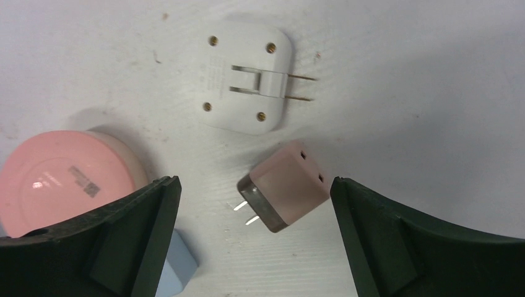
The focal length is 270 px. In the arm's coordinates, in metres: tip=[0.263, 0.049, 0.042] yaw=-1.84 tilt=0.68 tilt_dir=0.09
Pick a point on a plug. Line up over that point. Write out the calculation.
Plug: pixel (283, 189)
Where the gripper would land: (260, 174)
Gap right in the picture ≈ 0.014 m
Gap up in the picture ≈ -0.008 m
Picture right, in the arm's axes = (cos(yaw), sin(yaw)) = (cos(-1.84), sin(-1.84)) = (-0.266, -0.964)
Picture up, in the arm's axes = (-sin(yaw), cos(yaw)) = (0.964, -0.266)
Move = gap right × picture right + gap up × picture up = 0.014 × (-0.266, -0.964) + (-0.008) × (0.964, -0.266) = (-0.011, -0.011) m
Target = tip + move = (0.263, 0.049) + (-0.011, -0.011) = (0.252, 0.038) m
Length of the move = √((-0.011)² + (-0.011)²) = 0.016 m
Lined up before the move (within 0.02 m)? 0.016 < 0.02, so yes
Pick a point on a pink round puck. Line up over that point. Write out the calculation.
Pink round puck: pixel (72, 170)
Where the gripper would land: (260, 174)
Gap right in the picture ≈ -0.145 m
Gap up in the picture ≈ -0.010 m
Picture right, in the arm's axes = (cos(yaw), sin(yaw)) = (cos(-1.84), sin(-1.84)) = (-0.266, -0.964)
Picture up, in the arm's axes = (-sin(yaw), cos(yaw)) = (0.964, -0.266)
Move = gap right × picture right + gap up × picture up = -0.145 × (-0.266, -0.964) + (-0.010) × (0.964, -0.266) = (0.029, 0.142) m
Target = tip + move = (0.263, 0.049) + (0.029, 0.142) = (0.292, 0.191) m
Length of the move = √(0.029² + 0.142²) = 0.145 m
Lined up before the move (within 0.02 m)? 0.145 ≥ 0.02, so no
